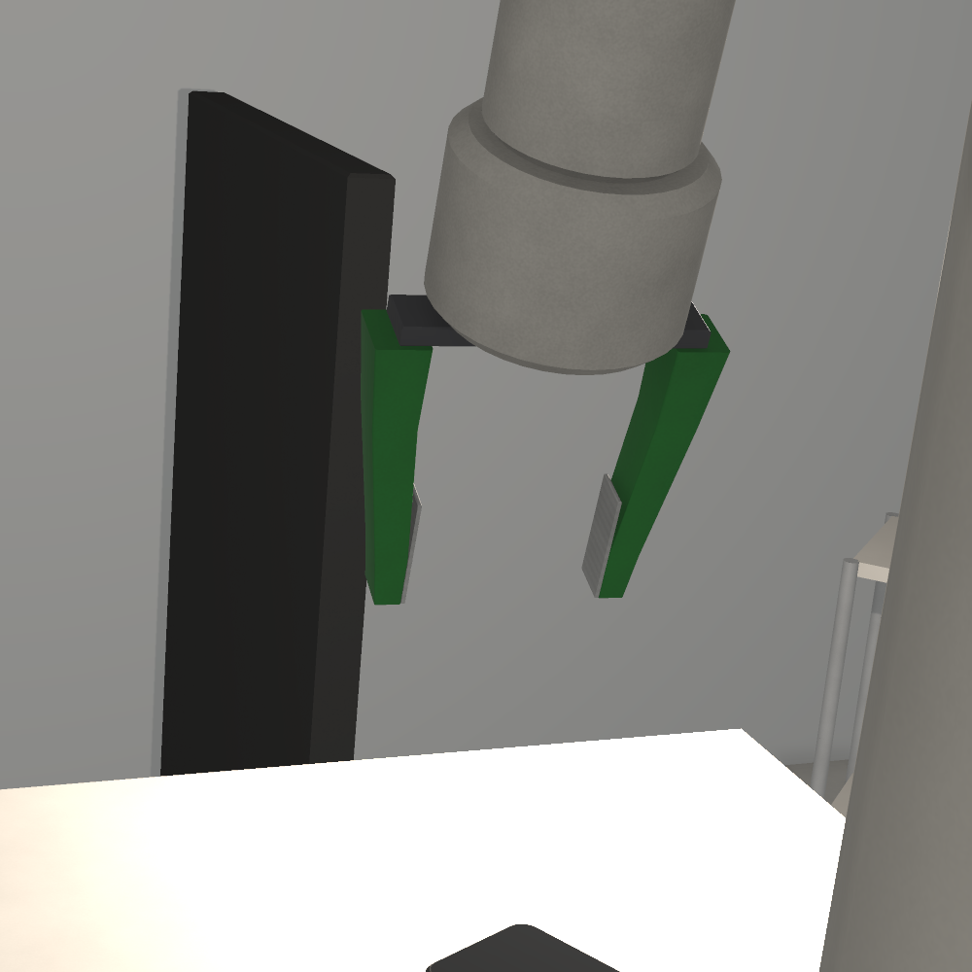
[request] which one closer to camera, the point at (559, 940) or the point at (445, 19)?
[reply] the point at (559, 940)
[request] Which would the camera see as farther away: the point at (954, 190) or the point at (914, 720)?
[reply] the point at (954, 190)
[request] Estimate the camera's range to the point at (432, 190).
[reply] ~2.83 m
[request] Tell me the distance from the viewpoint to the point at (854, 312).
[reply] ~3.15 m
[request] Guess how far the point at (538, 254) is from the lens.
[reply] ~0.48 m
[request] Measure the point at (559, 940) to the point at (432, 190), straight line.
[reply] ~2.07 m
